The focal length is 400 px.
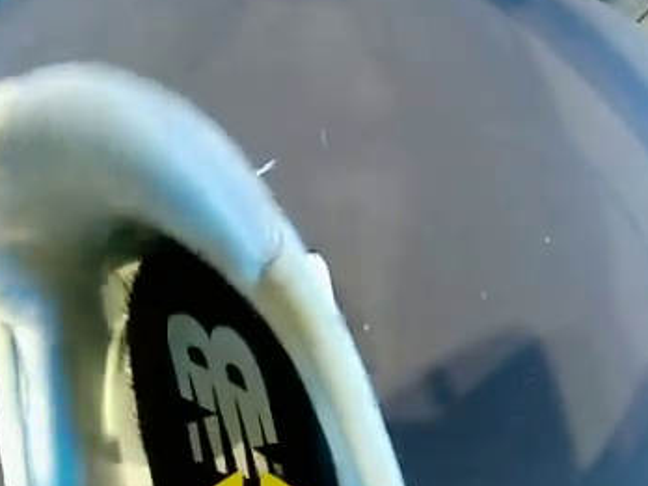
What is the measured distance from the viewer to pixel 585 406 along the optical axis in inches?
6.04

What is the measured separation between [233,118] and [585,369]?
0.679ft

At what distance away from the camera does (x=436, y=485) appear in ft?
0.443

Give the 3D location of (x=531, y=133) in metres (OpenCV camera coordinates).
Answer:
(0.118, -0.066, 0.195)

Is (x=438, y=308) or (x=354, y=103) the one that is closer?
(x=438, y=308)

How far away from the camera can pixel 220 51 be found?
185 millimetres

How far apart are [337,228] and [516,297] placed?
0.087m

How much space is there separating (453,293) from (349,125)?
8.7cm

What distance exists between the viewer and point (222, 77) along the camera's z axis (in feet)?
0.590

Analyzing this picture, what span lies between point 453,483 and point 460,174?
0.447 ft

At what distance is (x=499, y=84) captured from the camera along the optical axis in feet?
0.666

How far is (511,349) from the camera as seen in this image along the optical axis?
156 mm

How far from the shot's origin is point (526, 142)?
7.56 inches

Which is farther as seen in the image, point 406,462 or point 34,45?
point 34,45

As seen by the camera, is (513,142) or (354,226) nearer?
(354,226)

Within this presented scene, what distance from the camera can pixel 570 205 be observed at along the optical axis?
185 millimetres

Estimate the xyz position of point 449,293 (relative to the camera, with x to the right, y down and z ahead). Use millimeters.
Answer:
(53, 19, 160)
